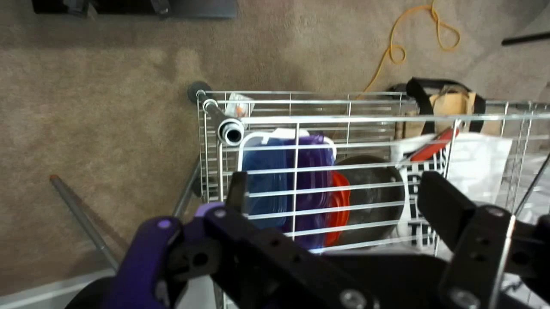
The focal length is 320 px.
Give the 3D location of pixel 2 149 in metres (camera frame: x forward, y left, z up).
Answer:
(1.129, 0.981, 0.020)

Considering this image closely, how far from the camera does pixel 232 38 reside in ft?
4.21

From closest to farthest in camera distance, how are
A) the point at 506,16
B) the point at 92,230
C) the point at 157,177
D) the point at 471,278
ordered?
the point at 471,278 < the point at 92,230 < the point at 157,177 < the point at 506,16

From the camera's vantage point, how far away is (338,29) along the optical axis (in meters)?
1.42

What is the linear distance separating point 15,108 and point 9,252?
55.1cm

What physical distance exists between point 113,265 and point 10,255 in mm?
494

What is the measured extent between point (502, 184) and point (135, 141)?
1.26m

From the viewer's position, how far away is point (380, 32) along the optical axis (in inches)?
58.27

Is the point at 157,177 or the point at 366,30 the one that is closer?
the point at 157,177

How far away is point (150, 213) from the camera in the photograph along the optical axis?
131.9 cm

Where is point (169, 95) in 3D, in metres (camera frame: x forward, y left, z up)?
(1.258, 0.427, 0.237)

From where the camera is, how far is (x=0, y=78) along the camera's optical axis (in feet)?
3.58

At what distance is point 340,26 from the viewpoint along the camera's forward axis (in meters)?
1.41

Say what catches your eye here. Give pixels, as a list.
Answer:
- blue plastic tub (266, 182)
- purple plastic tub (312, 179)

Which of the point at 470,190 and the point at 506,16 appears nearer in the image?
the point at 470,190

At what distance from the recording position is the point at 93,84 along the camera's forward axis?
117.3cm

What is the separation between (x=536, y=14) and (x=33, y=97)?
241.8 cm

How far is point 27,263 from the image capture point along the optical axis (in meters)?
1.22
